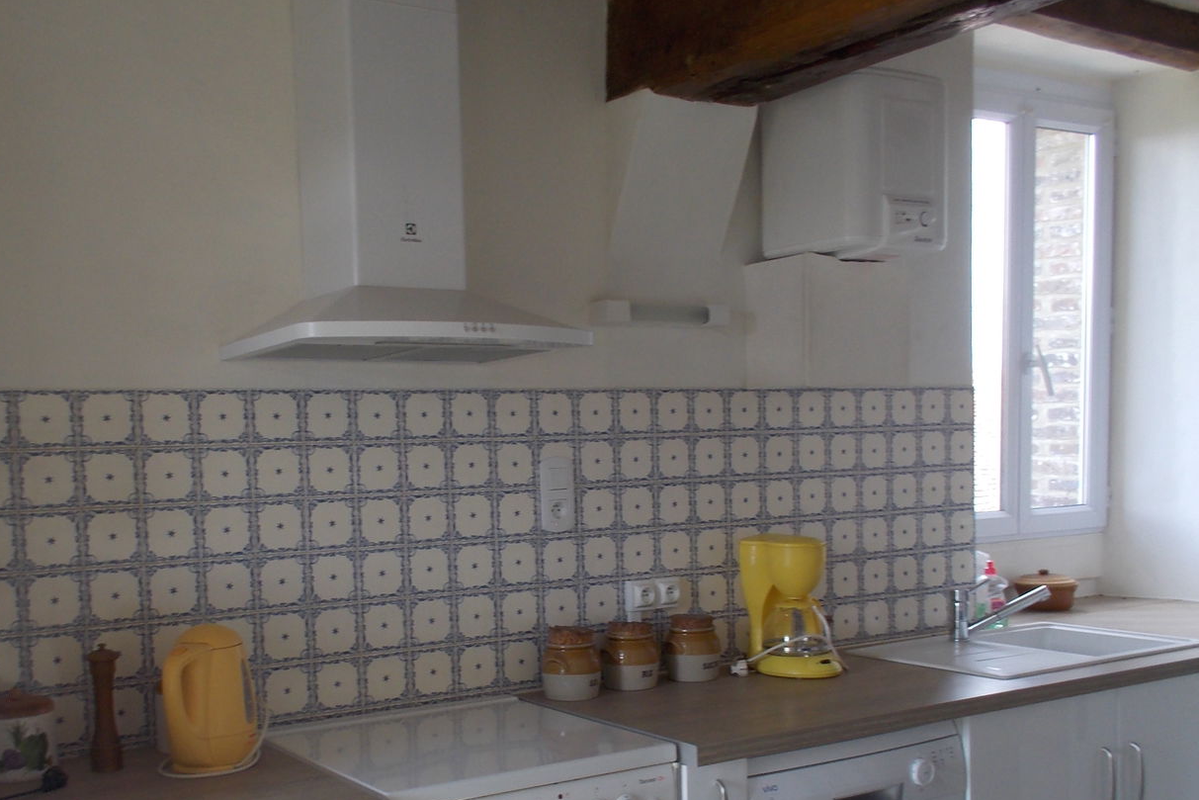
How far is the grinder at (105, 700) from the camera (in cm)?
238.8
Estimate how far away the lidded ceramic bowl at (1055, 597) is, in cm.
420.5
